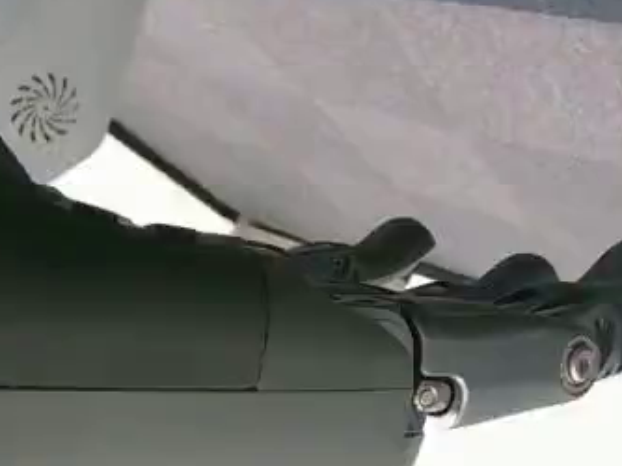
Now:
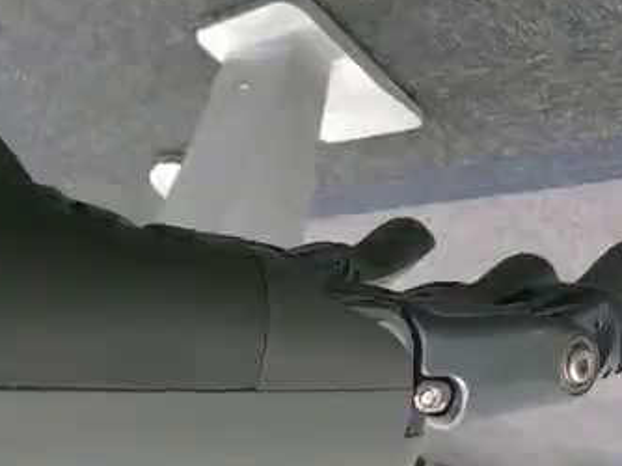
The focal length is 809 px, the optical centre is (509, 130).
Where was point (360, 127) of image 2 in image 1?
out of view
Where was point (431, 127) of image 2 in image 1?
out of view
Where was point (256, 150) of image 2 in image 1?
out of view
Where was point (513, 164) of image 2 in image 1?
out of view
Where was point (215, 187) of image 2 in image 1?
out of view
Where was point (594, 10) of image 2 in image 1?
out of view
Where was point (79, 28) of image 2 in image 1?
out of view
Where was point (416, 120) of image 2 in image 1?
out of view
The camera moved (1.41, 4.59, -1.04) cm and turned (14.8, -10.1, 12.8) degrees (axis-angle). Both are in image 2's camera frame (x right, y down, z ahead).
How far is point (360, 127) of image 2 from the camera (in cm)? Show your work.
Same point in image 1: out of view, so can't triangulate
Estimated depth ≈ 147.3 cm
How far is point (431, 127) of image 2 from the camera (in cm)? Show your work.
Same point in image 1: out of view, so can't triangulate
Estimated depth ≈ 143.7 cm
